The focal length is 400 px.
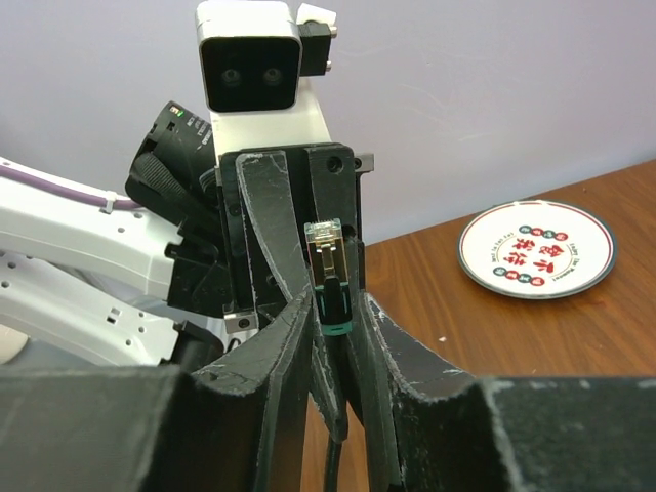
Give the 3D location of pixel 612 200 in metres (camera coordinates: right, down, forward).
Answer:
(0.416, -0.078, 0.601)

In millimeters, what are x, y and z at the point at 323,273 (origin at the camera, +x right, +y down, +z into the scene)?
(-4, 7, 132)

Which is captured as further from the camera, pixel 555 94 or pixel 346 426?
pixel 555 94

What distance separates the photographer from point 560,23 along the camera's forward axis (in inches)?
20.78

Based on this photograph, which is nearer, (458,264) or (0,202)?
(0,202)

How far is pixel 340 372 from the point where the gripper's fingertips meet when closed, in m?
0.027

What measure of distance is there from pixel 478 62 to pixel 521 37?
0.061 metres

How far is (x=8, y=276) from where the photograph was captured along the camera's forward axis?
330mm

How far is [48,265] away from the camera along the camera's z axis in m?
0.356

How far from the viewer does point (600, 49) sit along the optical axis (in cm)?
55.5

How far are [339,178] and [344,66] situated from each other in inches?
16.21

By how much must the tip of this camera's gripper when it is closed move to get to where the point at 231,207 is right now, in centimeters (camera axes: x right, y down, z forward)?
(-4.8, -3.9, 3.9)

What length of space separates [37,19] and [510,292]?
0.675m

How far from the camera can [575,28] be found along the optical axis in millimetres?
534

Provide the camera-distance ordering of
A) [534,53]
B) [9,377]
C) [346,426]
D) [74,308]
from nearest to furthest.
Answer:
[9,377]
[346,426]
[74,308]
[534,53]

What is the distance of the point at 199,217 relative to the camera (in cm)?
27.1

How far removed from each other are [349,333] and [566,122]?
2.058ft

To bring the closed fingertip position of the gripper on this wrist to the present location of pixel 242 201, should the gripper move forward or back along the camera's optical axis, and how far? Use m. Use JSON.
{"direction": "forward", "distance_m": 0.033}

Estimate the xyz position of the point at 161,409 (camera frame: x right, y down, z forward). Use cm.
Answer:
(-1.6, 1.4, 3.6)

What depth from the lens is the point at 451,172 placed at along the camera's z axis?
2.141ft

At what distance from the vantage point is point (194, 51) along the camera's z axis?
52.3 cm

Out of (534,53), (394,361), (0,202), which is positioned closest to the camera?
(394,361)

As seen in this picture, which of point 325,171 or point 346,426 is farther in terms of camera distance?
point 325,171

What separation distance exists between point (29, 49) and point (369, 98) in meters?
0.440

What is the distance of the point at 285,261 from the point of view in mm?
169

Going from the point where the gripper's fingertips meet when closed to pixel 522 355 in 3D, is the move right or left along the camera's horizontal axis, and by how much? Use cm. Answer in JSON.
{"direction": "right", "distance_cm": 21.6}
